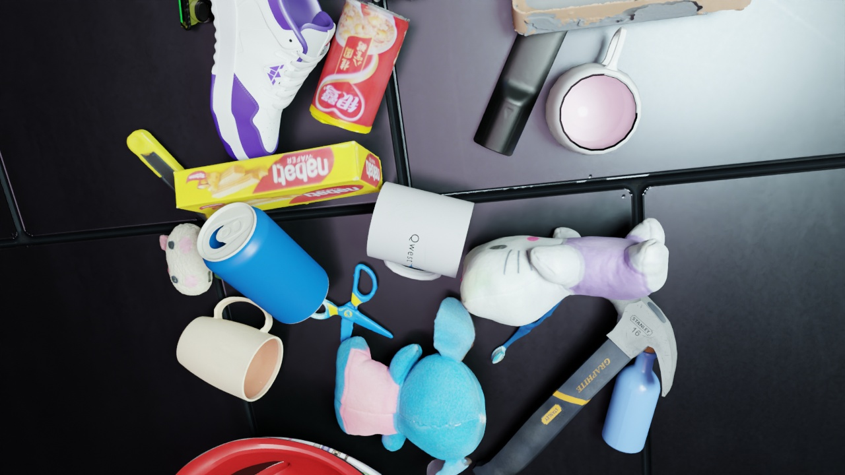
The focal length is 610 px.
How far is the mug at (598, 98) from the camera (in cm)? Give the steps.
Edge pixels: (619, 27), (618, 147)
True size: about 11.6 cm
Size in the image = sqrt((619 - 618)^2 + (147 - 27)^2) = 120 px
Distance = focal length * true size / size in the image = 610 * 11.6 / 120 = 59.0 cm
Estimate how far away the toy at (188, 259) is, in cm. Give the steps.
Edge pixels: (177, 225), (197, 295)
True size: about 8.7 cm
Size in the image = sqrt((197 - 177)^2 + (295 - 225)^2) = 73 px
Distance = focal length * true size / size in the image = 610 * 8.7 / 73 = 72.7 cm
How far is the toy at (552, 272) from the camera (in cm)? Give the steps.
Edge pixels: (460, 291), (669, 255)
True size: about 21.4 cm
Size in the image = sqrt((669 - 460)^2 + (291 - 255)^2) = 212 px
Distance = focal length * true size / size in the image = 610 * 21.4 / 212 = 61.6 cm
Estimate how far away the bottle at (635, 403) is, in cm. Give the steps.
Edge pixels: (647, 352), (620, 451)
True size: about 11.7 cm
Size in the image = sqrt((647 - 620)^2 + (451 - 352)^2) = 103 px
Distance = focal length * true size / size in the image = 610 * 11.7 / 103 = 69.3 cm
